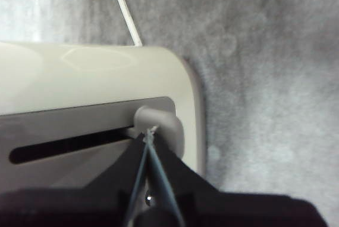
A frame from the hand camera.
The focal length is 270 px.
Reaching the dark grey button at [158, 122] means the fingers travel 0.3 centimetres to the right, 0.3 centimetres up and 1.0 centimetres forward.
